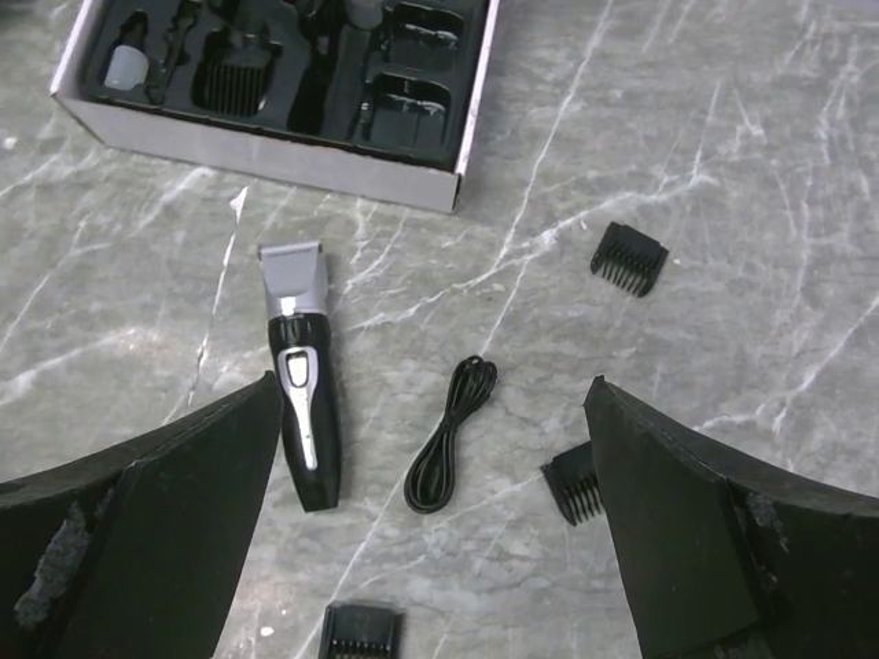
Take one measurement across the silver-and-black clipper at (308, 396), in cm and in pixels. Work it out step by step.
Physical size ≈ 17.5 cm
Endpoints: (290, 245), (322, 508)
Size in the image = √((322 - 290)² + (508 - 245)²) = 265 px
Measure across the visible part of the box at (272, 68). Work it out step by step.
Physical size ≈ 27.3 cm
Endpoints: (72, 31), (478, 107)
Size in the image = √((478 - 72)² + (107 - 31)²) = 413 px
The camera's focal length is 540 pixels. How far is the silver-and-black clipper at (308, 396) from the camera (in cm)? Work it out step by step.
Depth = focal length · physical size / size in the image = 540 · 17.5 / 265 = 35.7 cm
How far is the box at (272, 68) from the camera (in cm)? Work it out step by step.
Depth = focal length · physical size / size in the image = 540 · 27.3 / 413 = 35.7 cm
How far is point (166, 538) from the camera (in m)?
0.09
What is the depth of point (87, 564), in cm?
7.2
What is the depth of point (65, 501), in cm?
7.0
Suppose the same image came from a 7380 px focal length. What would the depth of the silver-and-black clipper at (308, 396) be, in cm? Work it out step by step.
Depth = focal length · physical size / size in the image = 7380 · 17.5 / 265 = 487.4 cm
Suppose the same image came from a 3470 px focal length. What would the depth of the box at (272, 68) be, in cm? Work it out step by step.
Depth = focal length · physical size / size in the image = 3470 · 27.3 / 413 = 229.4 cm
